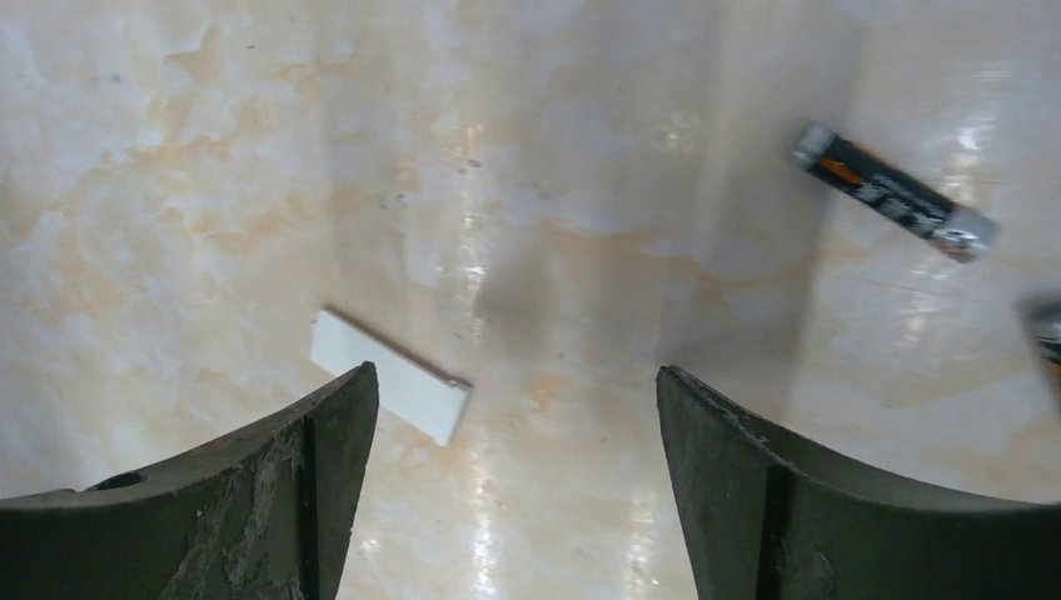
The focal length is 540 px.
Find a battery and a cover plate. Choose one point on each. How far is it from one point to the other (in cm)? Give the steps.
Battery: at (895, 191), depth ~ 11.0 cm
Cover plate: at (392, 375), depth ~ 19.0 cm
Offset in the image plane ~ 13.3 cm
Depth offset = 19.0 - 11.0 = 8.0 cm
Total distance = sqrt(offset in the image plane**2 + depth offset**2) = sqrt(13.3**2 + 8.0**2) = 15.5 cm
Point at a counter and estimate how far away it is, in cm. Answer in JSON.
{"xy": [188, 163], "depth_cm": 19.3}
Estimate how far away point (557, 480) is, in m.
0.180
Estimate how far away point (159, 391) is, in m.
0.251
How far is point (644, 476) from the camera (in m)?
0.167
